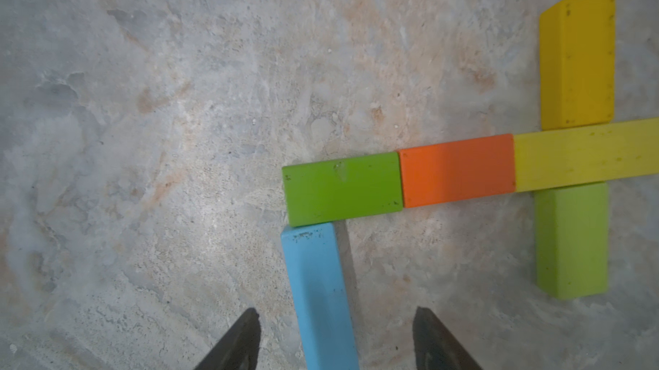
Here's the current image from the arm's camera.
Query: In the wrist view, how should the gripper be shifted to sit in line with the orange block at pixel 463,169 (centimeters)?
Result: right by 6.7 / up by 3.4
Query: Could you tell me how far to the left or right the yellow block at pixel 622,150 is from the fingers (centimeters)?
Result: right by 16.6
Query: How far must the jaws travel forward to reach the level of the yellow block at pixel 622,150 (centimeters)?
Result: 7.3
Query: How far forward of the tool tip is the light blue block at pixel 309,243, along the tool axis (centimeters)?
Result: 4.0
Query: move needed by the fingertips to reach the green block at pixel 352,187, gripper frame
(in centimeters)
Result: right by 0.7 / up by 2.8 / forward by 4.9
Query: Relative to where the hand is now, is the light blue block at pixel 309,243 left or right?
Result: left
